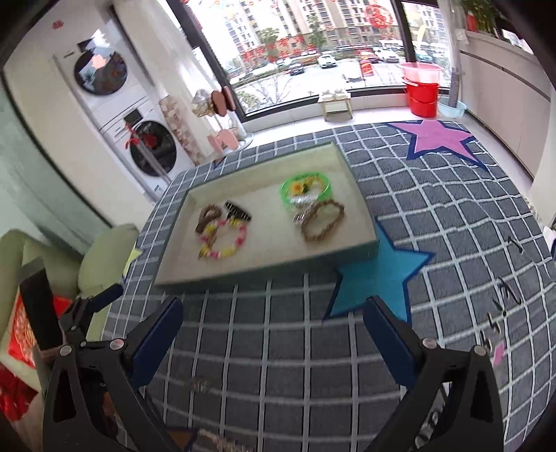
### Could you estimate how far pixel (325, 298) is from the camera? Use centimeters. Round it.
21 cm

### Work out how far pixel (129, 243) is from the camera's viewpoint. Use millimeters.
602 mm

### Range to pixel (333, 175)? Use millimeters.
312 mm

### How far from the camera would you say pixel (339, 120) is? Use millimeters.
1548 mm

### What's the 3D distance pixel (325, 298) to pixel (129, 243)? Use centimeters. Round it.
67 cm

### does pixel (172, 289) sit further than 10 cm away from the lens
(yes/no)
yes

